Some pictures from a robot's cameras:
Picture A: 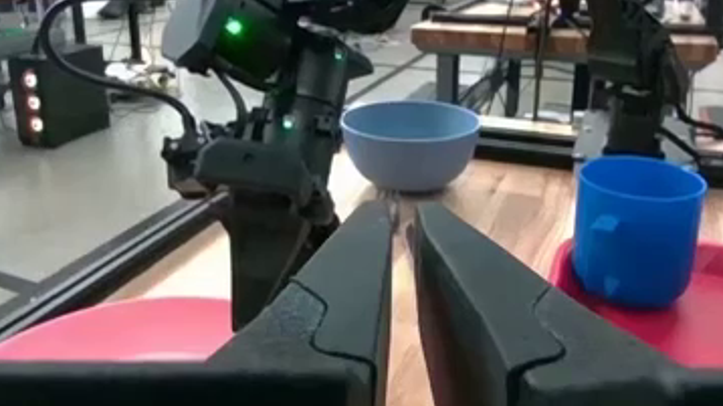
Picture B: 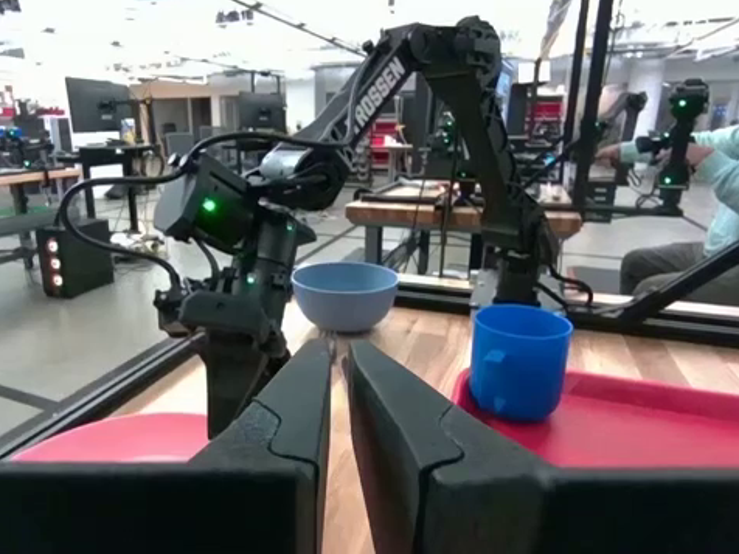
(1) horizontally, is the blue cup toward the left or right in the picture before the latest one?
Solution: Right.
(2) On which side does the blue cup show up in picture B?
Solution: Right.
